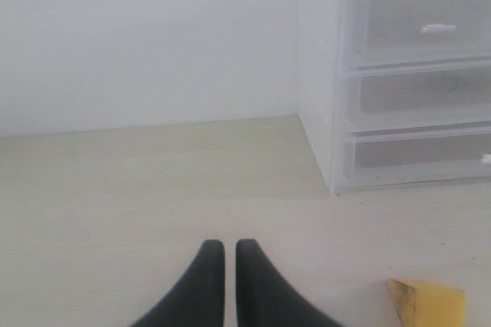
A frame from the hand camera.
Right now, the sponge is 225 millimeters from the gripper tips.
